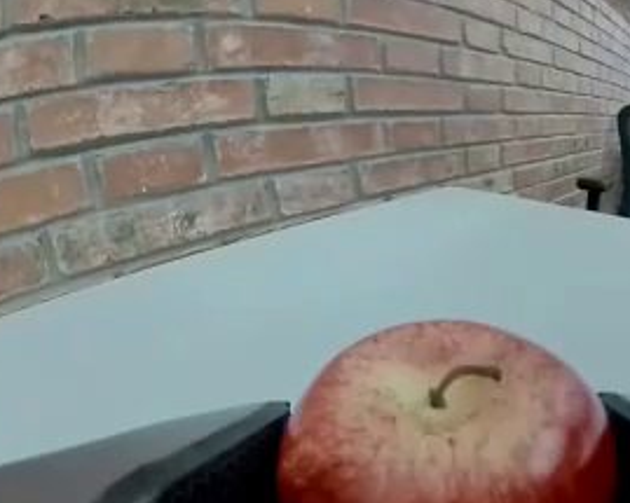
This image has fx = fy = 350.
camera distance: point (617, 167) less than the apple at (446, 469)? No
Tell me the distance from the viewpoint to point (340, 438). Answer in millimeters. 68 mm
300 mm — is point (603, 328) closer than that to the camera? Yes
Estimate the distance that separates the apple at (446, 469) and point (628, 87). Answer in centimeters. 169.5 cm
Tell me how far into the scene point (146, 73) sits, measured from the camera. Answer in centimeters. 33.5 cm
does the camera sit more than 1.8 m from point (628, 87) No
